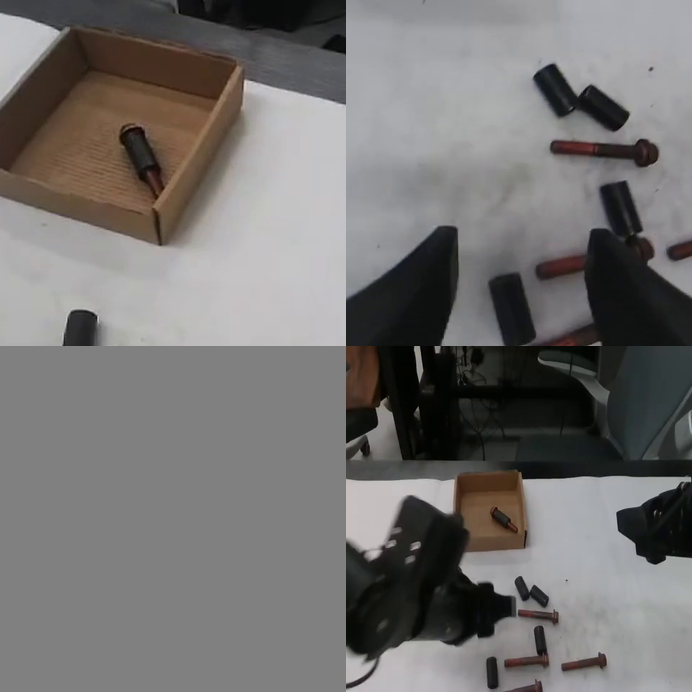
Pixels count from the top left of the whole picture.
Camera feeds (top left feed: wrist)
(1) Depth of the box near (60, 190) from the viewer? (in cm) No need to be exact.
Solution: 41
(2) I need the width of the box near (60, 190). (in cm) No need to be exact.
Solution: 16
